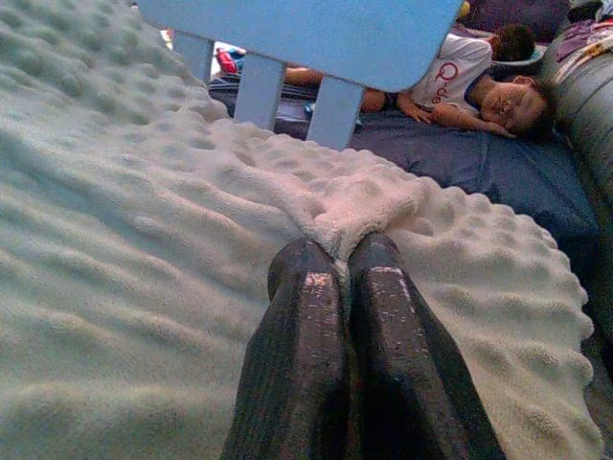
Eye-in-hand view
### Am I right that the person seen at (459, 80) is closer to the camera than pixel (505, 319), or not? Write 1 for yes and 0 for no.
0

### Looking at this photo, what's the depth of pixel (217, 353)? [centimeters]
9.2 centimeters.

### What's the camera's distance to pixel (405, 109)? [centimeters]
I'd say 101.0 centimeters.

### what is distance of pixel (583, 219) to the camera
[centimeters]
That's 72.9 centimeters.

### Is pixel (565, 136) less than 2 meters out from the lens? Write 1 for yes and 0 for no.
1

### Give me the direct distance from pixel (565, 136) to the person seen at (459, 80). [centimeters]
Approximately 31.5 centimeters.

